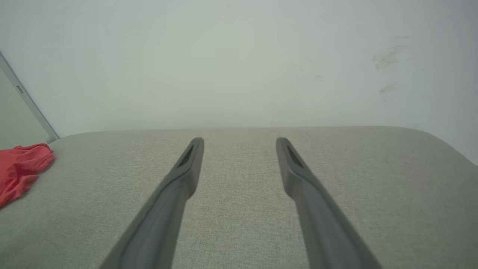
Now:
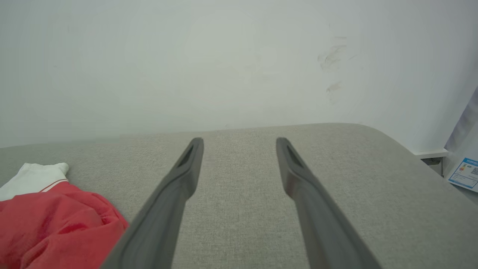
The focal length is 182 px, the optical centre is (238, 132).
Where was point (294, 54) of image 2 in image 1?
[347, 55]
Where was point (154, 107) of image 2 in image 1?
[207, 103]
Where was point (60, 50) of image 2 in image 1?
[132, 53]
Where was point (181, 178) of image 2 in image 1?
on the gripper
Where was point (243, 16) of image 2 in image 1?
[298, 18]
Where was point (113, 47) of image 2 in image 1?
[177, 50]
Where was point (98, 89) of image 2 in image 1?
[161, 86]
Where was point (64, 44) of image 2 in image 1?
[136, 47]
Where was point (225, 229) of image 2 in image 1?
[287, 215]
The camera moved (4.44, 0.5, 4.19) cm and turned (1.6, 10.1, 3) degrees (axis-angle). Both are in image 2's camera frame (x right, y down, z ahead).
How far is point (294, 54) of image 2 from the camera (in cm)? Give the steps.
Same point in image 1: (347, 55)
Lens distortion: small
Without the rotation = (347, 55) rotated by (-1.6, -10.1, -3) degrees = (303, 63)
Parallax in x = 303 - 294 = 9 px, too small to triangulate
Depth ≈ 52.3 cm
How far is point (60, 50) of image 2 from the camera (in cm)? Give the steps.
Same point in image 1: (132, 53)
Lens distortion: too large to triangulate
Depth ≈ 50.3 cm
